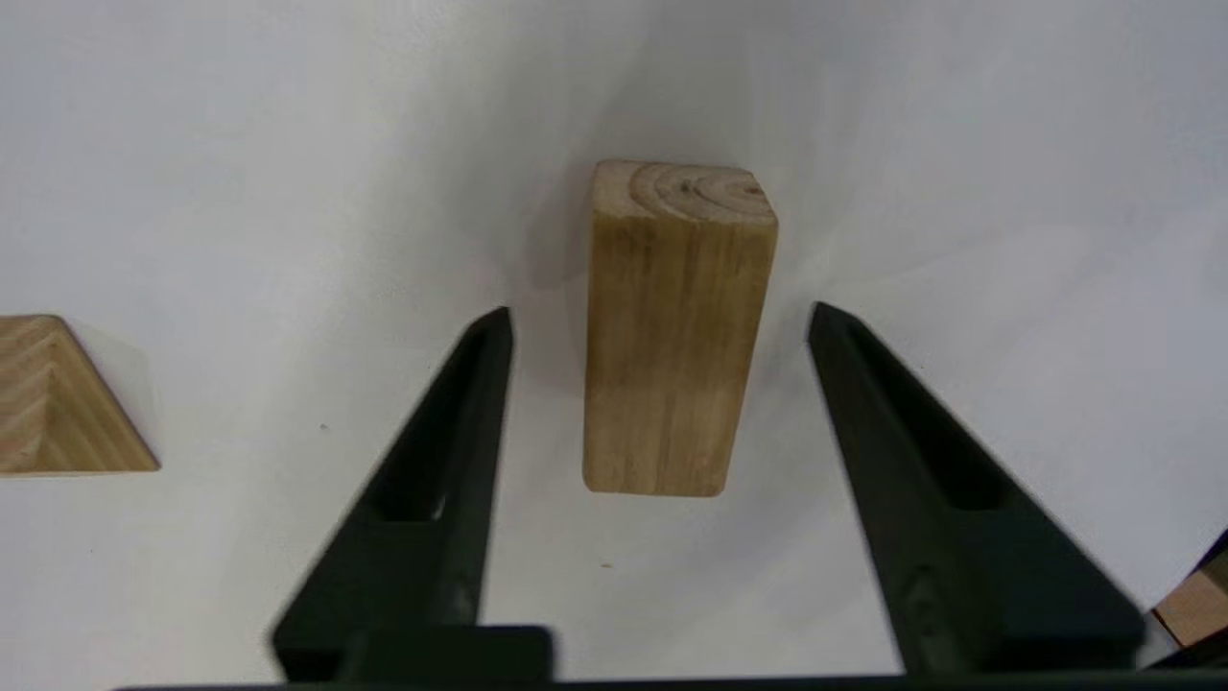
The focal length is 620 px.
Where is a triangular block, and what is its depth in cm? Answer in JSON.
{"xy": [57, 398], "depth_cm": 13.6}
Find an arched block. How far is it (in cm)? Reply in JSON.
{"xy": [676, 326], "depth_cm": 10.4}
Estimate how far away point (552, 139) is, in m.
0.117
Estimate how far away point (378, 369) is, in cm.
14.6
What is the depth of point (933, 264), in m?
0.131
